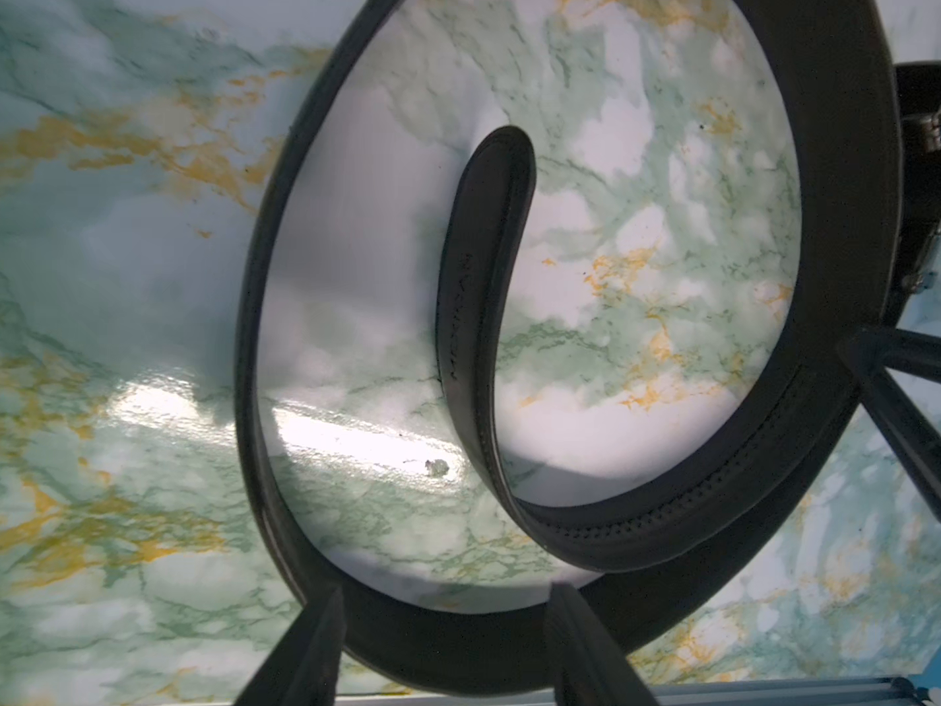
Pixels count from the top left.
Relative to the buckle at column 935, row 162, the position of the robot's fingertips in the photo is lower.
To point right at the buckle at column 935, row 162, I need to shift 18.9 centimetres right and 7.5 centimetres up.
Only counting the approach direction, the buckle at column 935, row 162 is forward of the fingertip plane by 11.8 centimetres.
